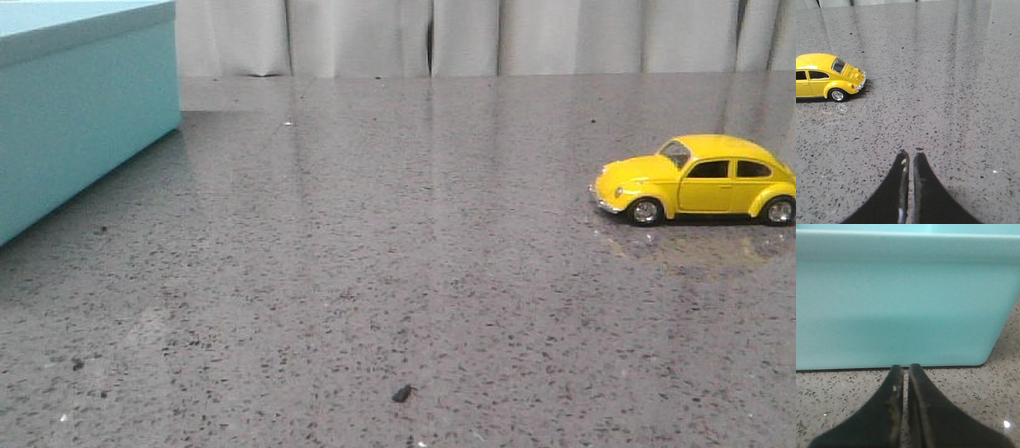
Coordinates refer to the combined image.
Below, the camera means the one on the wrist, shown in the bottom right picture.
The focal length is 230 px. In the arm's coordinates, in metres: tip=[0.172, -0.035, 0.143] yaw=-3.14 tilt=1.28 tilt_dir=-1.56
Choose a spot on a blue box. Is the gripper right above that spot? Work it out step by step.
Blue box: pixel (891, 294)
Going straight down, the gripper lands at: (902, 434)
Gap right in the image ≈ -0.008 m
Gap up in the image ≈ 0.045 m
Image right, in the arm's axes = (cos(yaw), sin(yaw)) = (cos(-3.14), sin(-3.14)) = (-1.000, -0.002)
Image up, in the arm's axes = (-sin(yaw), cos(yaw)) = (0.002, -1.000)
Move = gap right * image right + gap up * image up = -0.008 * (-1.000, -0.002) + 0.045 * (0.002, -1.000) = (0.008, -0.045) m
Target = tip + move = (0.172, -0.035) + (0.008, -0.045) = (0.180, -0.080) m
Distance to move = sqrt(0.008^2 + (-0.045)^2) = 0.046 m
Lined up (within 0.02 m)? 0.046 >= 0.02, so no
